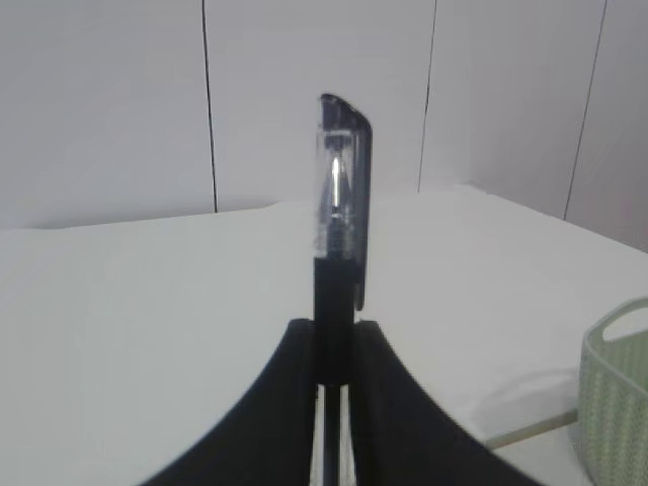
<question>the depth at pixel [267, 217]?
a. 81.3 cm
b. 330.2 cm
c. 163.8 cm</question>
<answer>a</answer>
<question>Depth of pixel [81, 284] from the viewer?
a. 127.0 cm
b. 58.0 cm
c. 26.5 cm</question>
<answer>b</answer>
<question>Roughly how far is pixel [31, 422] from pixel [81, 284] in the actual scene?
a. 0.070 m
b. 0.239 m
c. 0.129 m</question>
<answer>b</answer>
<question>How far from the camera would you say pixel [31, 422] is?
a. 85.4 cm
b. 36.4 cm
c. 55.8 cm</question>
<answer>b</answer>
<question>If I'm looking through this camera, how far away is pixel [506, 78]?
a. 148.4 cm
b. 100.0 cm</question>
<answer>b</answer>
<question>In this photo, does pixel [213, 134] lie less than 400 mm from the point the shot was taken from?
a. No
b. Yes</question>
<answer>a</answer>
